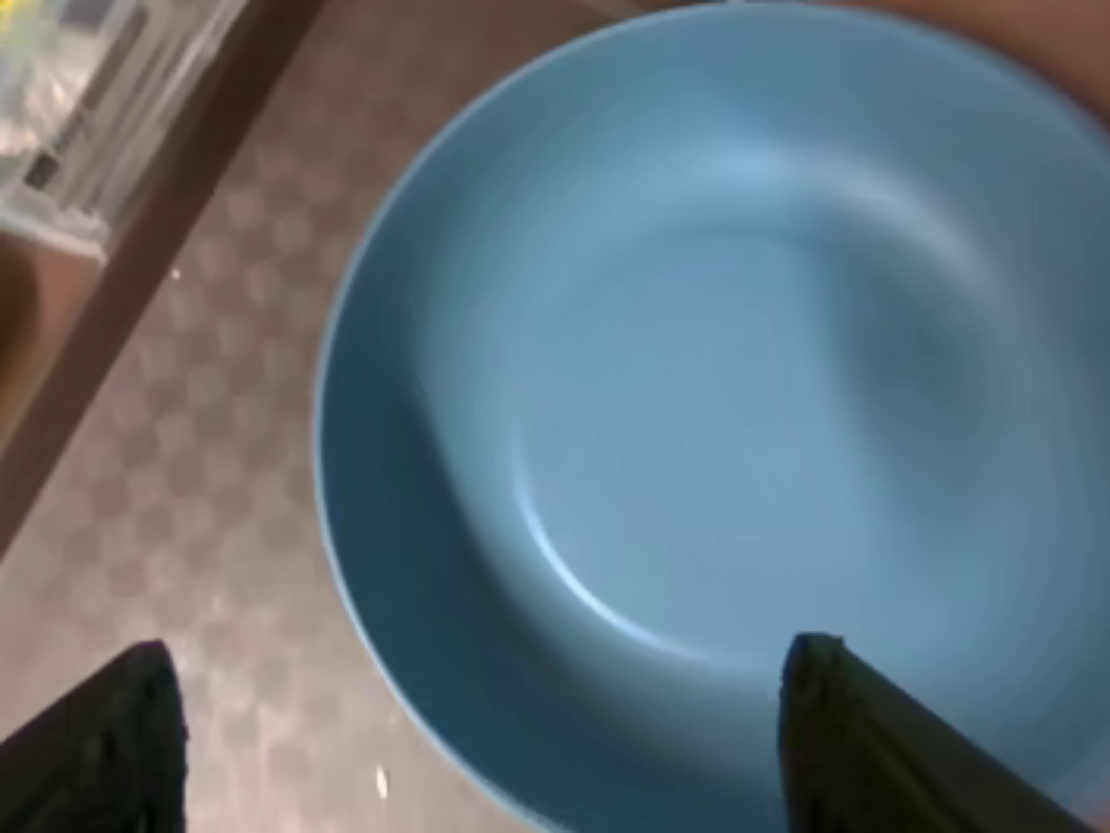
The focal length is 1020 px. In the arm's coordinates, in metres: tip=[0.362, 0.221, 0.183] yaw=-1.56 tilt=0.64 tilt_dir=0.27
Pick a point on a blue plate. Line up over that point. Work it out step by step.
Blue plate: at (784, 372)
Going straight down, the gripper lands at: (591, 612)
Offset right in the picture ≈ 0.053 m
Offset up in the picture ≈ 0.063 m
Picture right, in the arm's axes = (cos(yaw), sin(yaw)) = (cos(-1.56), sin(-1.56)) = (0.011, -1.000)
Picture up, in the arm's axes = (-sin(yaw), cos(yaw)) = (1.000, 0.011)
Move = offset right * picture right + offset up * picture up = 0.053 * (0.011, -1.000) + 0.063 * (1.000, 0.011) = (0.064, -0.052) m
New position = tip + move = (0.362, 0.221) + (0.064, -0.052) = (0.426, 0.169) m
Length of the move = sqrt(0.064^2 + (-0.052)^2) = 0.082 m
Lined up before the move (within 0.02 m)? 0.082 >= 0.02, so no
